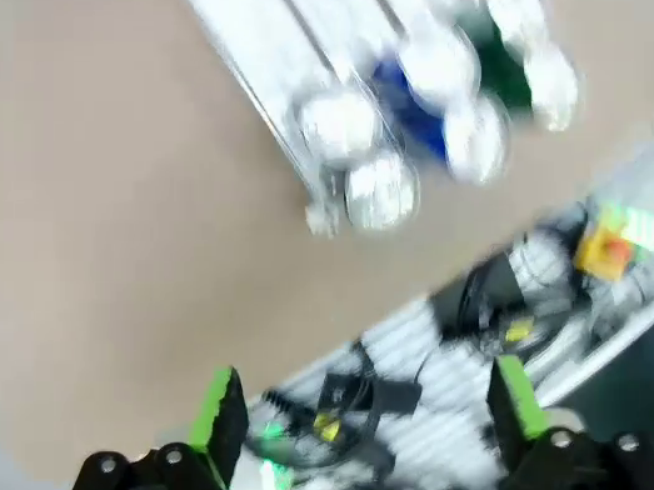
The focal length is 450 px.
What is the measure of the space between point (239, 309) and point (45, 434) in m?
0.303

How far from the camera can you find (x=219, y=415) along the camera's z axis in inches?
4.83

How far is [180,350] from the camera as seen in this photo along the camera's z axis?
1.439 feet

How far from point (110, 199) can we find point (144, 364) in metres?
0.174

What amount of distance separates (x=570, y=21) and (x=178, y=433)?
0.640m

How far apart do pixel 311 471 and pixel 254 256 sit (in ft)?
1.293

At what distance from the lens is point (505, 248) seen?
61.9 cm

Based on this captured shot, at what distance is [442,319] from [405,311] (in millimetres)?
58

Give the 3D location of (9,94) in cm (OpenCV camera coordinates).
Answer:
(-30.7, -14.5, 34.4)

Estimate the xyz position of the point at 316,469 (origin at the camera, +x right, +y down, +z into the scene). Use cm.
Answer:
(-1.6, 34.0, 63.0)

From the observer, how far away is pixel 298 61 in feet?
1.240

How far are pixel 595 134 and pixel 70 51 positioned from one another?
56.1 centimetres

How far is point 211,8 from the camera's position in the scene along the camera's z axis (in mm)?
352

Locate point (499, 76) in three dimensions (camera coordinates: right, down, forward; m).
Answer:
(0.128, -0.125, 0.304)

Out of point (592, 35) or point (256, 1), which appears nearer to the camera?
point (256, 1)

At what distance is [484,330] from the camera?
61.5 centimetres

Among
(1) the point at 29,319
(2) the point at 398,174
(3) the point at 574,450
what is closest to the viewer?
(3) the point at 574,450

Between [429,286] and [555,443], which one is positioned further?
[429,286]

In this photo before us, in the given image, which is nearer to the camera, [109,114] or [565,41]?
[109,114]

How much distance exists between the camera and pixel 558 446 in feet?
0.300

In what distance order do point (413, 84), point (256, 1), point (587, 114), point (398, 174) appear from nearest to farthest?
point (413, 84) → point (398, 174) → point (256, 1) → point (587, 114)

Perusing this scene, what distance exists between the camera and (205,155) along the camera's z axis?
394 mm

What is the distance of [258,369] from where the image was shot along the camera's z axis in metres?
0.457
